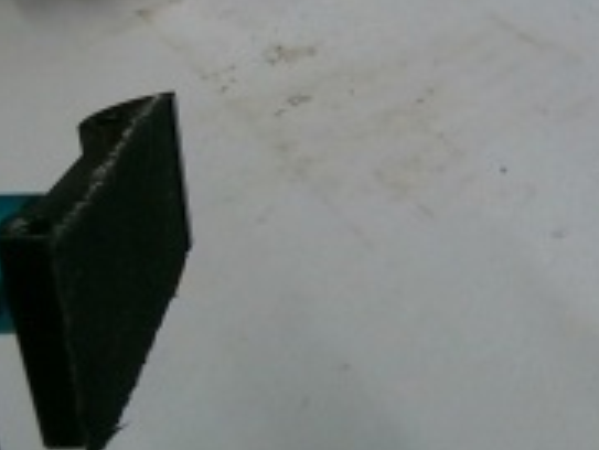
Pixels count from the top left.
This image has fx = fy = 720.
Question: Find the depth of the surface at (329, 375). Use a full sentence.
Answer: In this image, the depth of the surface at (329, 375) is roughly 19.8 cm.

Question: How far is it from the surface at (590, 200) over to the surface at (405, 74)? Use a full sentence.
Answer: The direct distance between the surface at (590, 200) and the surface at (405, 74) works out to 9.0 cm.

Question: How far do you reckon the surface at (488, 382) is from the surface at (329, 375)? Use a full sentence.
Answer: A string stretched from the surface at (488, 382) to the surface at (329, 375) would measure 4.3 cm.

